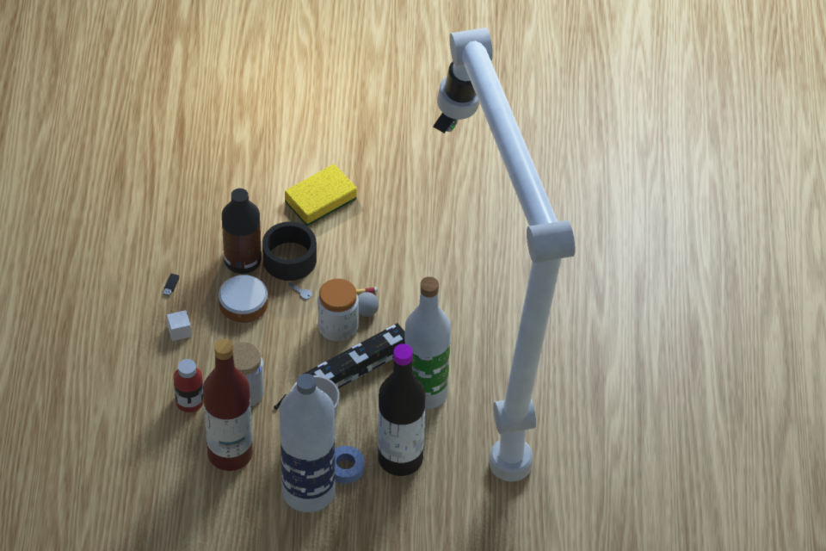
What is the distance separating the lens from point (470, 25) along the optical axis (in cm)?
533.5

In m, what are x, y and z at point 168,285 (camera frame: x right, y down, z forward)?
(-0.428, 0.017, 4.936)

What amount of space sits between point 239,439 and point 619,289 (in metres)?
0.759

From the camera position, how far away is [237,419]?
4600 millimetres

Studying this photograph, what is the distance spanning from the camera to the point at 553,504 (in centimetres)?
468.2

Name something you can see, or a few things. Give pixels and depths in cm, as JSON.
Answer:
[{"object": "can", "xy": [243, 299], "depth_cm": 488.6}, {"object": "cube", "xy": [179, 325], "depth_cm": 485.0}]

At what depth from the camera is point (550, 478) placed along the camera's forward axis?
185.54 inches

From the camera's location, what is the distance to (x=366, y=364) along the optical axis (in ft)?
15.804

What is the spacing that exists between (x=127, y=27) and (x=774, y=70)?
1218 millimetres

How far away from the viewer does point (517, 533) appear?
15.241 feet

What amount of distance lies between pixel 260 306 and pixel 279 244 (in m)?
0.167

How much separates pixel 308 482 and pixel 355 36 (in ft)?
3.503

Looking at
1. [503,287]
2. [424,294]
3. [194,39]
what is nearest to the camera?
[424,294]

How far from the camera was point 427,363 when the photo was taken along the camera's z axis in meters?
4.689

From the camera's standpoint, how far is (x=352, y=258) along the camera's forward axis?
4.989m

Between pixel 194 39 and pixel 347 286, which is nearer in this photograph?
pixel 347 286

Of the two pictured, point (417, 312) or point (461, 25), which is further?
point (461, 25)

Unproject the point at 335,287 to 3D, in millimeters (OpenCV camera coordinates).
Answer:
(-133, 20, 4825)
